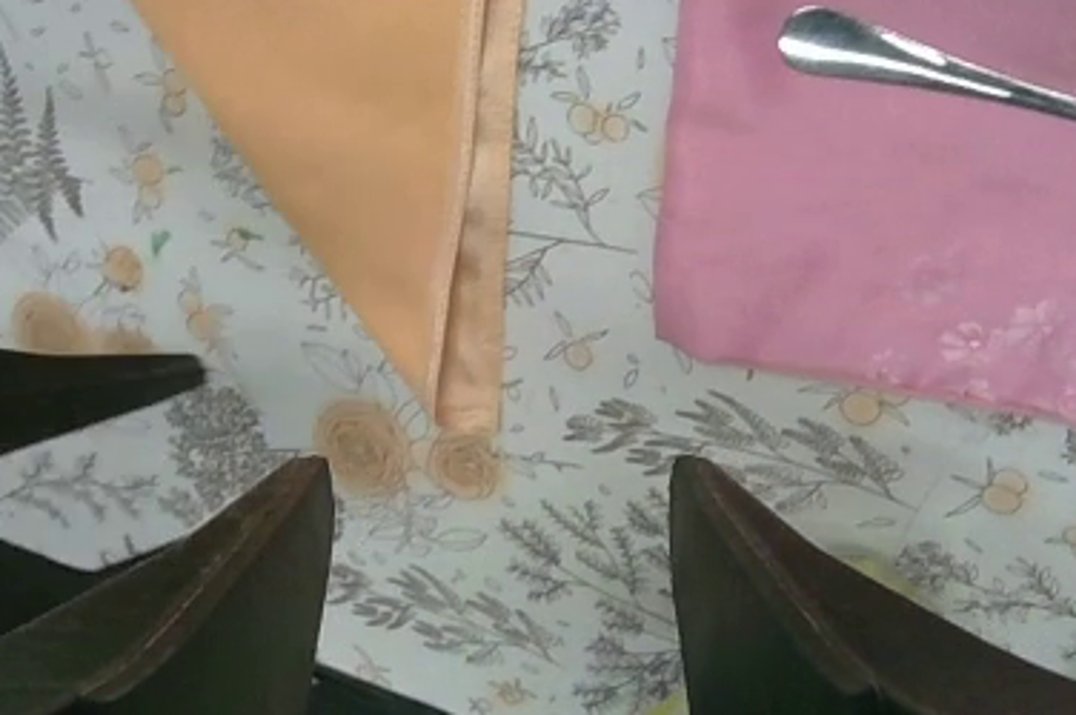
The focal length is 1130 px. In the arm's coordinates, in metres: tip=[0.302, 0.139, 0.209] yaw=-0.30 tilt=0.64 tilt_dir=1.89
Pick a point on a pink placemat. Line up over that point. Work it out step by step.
Pink placemat: pixel (917, 241)
Spot straight below the gripper: (778, 184)
Gap right in the picture ≈ 0.037 m
Gap up in the picture ≈ -0.013 m
Picture right, in the arm's axes = (cos(yaw), sin(yaw)) = (cos(-0.30), sin(-0.30)) = (0.955, -0.296)
Picture up, in the arm's axes = (-sin(yaw), cos(yaw)) = (0.296, 0.955)
Move = gap right × picture right + gap up × picture up = 0.037 × (0.955, -0.296) + (-0.013) × (0.296, 0.955) = (0.031, -0.023) m
Goal = tip + move = (0.302, 0.139) + (0.031, -0.023) = (0.333, 0.116) m
Distance to move = √(0.031² + (-0.023)²) = 0.039 m
Lined up to begin with (within 0.02 m)? 0.039 ≥ 0.02, so no
